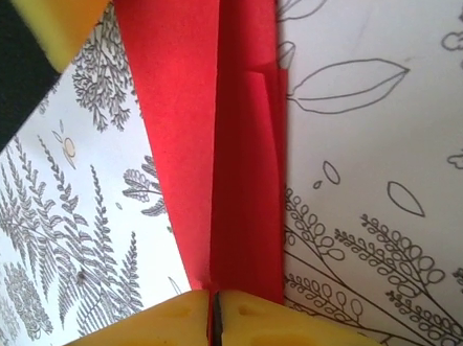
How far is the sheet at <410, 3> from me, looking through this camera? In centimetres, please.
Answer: 5.8 cm
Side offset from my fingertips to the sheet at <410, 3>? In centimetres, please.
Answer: right by 2.8 cm
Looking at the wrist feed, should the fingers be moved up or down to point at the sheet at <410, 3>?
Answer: up
